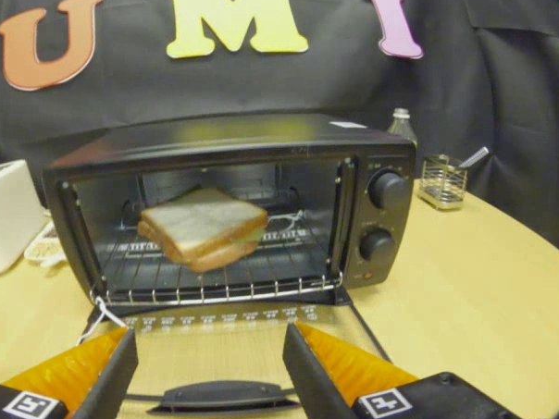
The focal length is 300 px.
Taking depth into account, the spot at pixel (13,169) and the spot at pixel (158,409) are 462 mm apart.
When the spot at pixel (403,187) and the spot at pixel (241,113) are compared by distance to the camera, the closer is the spot at pixel (403,187).
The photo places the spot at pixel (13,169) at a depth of 346 mm.
